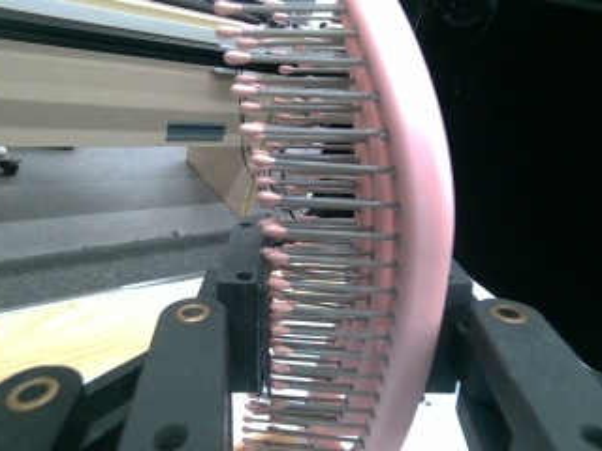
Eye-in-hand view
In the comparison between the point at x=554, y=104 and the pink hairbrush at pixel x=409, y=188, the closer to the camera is the pink hairbrush at pixel x=409, y=188.
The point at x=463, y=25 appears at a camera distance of 123.3 centimeters.
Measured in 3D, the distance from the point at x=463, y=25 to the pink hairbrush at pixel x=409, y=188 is 138.8 centimeters.
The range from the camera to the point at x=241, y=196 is 167.8 centimeters.
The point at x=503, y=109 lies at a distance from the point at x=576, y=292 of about 52.8 centimeters.
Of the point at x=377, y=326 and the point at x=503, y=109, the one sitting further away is the point at x=503, y=109.
